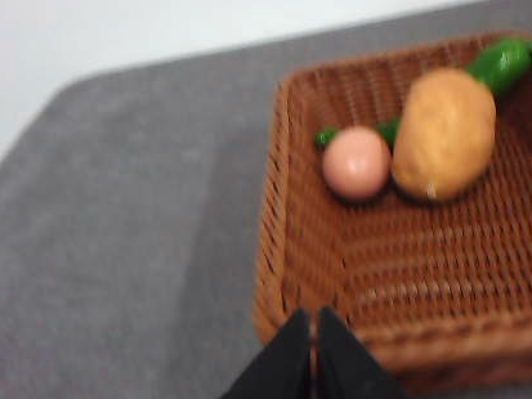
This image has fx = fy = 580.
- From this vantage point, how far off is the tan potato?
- 12.6 inches
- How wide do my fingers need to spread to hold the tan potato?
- 2.1 inches
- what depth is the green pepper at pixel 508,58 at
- 15.5 inches
